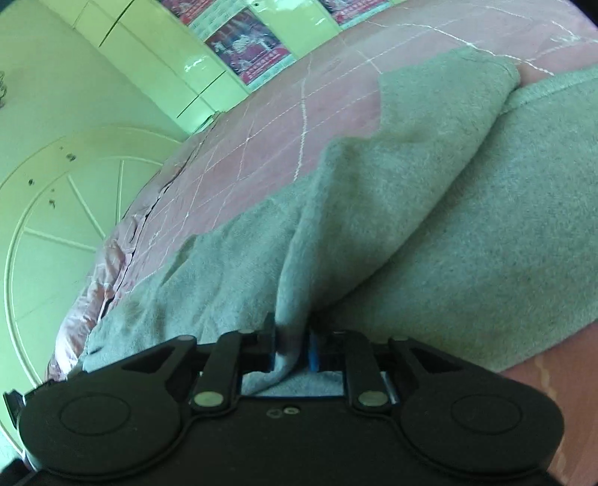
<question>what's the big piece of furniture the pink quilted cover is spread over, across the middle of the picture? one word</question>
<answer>Bed</answer>
<question>How much larger is the depth of the surface at x=176, y=80 than that of the round-patterned panel located at x=64, y=209? Answer in cm. Format: JSON</question>
<answer>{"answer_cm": 66.2}</answer>
<question>Depth reading at the surface at x=68, y=164? Answer in cm. Format: JSON</question>
<answer>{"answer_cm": 100.2}</answer>
<question>Depth of the surface at x=359, y=104 from the viewer? Answer in cm. Format: JSON</question>
<answer>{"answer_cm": 33.7}</answer>
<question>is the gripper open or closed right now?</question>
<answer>Mostly closed, pinching fabric</answer>
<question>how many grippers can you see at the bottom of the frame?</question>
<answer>There is one gripper.</answer>
